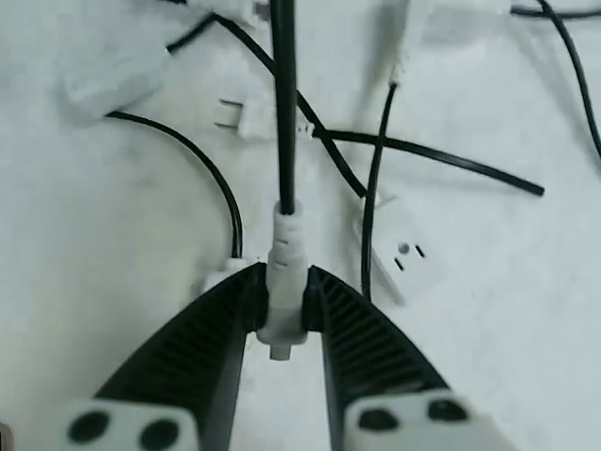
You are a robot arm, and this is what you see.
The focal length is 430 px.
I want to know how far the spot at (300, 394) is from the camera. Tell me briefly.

The camera sees the spot at (300, 394) at a depth of 0.222 m.

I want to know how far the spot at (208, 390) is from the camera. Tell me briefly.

The camera sees the spot at (208, 390) at a depth of 0.084 m.

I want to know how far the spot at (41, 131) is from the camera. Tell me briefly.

The camera sees the spot at (41, 131) at a depth of 0.245 m.

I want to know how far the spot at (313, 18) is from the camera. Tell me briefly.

The camera sees the spot at (313, 18) at a depth of 0.247 m.

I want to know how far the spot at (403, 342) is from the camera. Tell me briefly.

The camera sees the spot at (403, 342) at a depth of 0.099 m.

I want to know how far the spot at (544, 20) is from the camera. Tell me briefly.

The camera sees the spot at (544, 20) at a depth of 0.240 m.

